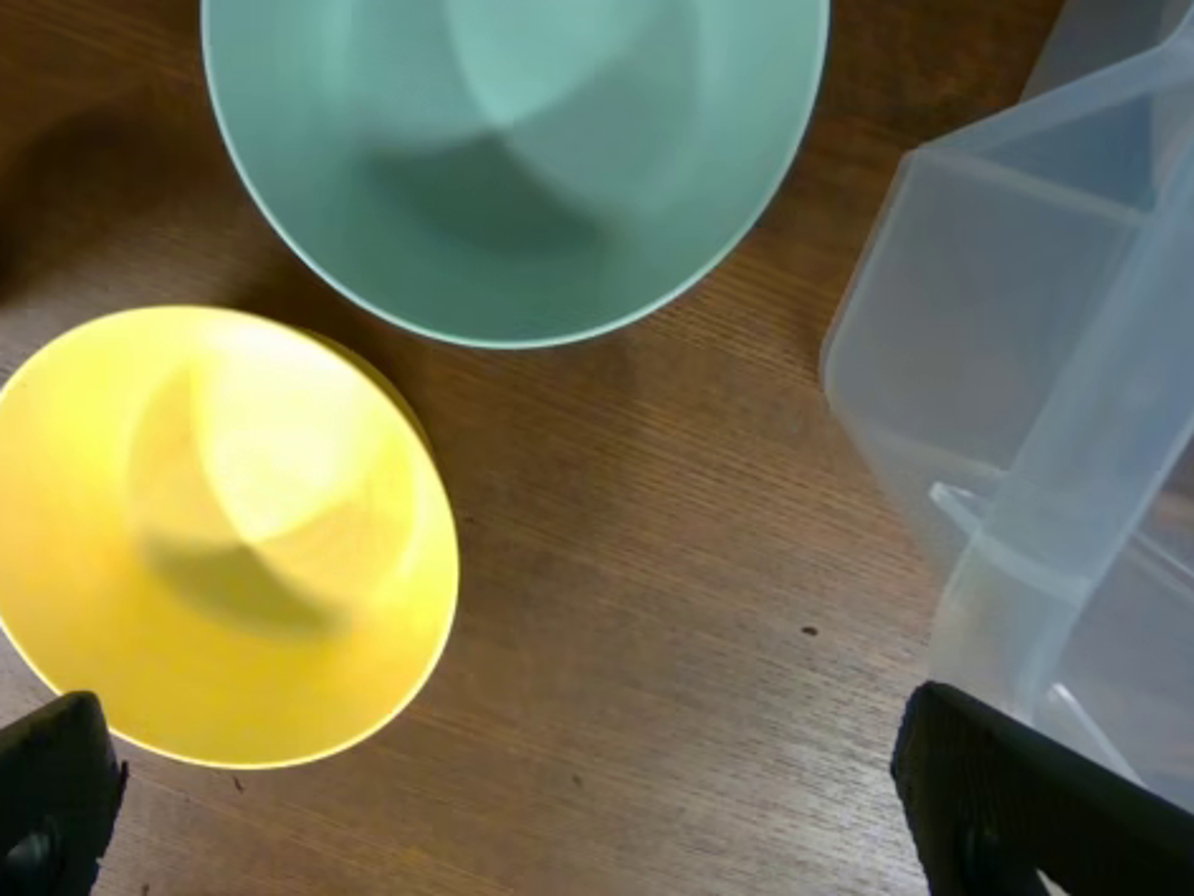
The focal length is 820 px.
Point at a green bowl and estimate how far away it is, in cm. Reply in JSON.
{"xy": [517, 145], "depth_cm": 20.6}
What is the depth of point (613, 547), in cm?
23.6
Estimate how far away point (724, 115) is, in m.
0.18
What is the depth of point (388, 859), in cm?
27.5
